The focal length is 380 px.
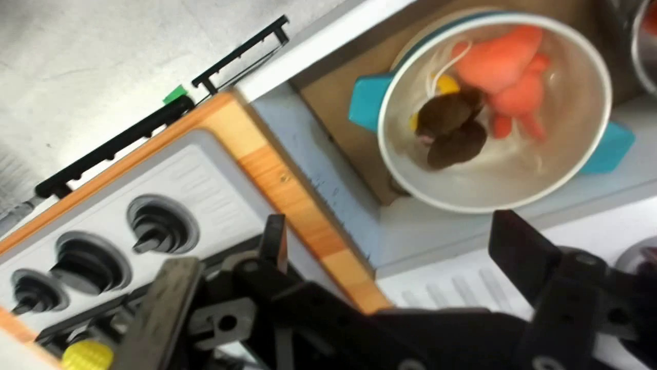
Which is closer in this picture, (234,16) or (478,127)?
(478,127)

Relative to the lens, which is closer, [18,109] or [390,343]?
[390,343]

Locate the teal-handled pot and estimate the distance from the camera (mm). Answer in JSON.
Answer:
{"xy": [544, 175], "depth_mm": 237}

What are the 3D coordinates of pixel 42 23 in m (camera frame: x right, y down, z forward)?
(-0.630, -0.357, 0.833)

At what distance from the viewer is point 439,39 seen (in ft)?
0.631

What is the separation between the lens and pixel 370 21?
0.178 meters

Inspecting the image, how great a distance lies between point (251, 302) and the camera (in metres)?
0.104

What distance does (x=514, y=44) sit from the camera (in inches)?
8.42

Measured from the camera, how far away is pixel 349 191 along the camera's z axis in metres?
0.287

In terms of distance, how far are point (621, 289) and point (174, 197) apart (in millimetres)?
227

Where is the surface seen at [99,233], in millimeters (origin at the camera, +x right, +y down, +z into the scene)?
(-163, 35, 269)

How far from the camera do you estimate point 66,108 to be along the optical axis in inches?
37.04

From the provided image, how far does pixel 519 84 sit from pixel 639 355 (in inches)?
6.70

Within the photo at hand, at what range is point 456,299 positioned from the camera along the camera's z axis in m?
0.266

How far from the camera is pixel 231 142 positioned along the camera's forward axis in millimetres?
225

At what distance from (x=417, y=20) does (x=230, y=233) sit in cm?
18.7

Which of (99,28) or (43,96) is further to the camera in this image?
(43,96)

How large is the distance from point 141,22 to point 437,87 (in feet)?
2.537

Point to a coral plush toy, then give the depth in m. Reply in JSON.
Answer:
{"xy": [501, 67], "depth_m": 0.224}
